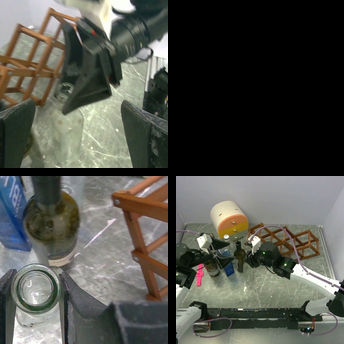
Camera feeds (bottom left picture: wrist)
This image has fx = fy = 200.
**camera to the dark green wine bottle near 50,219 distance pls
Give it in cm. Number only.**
22.1

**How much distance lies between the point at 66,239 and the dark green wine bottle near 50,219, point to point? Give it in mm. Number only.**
37

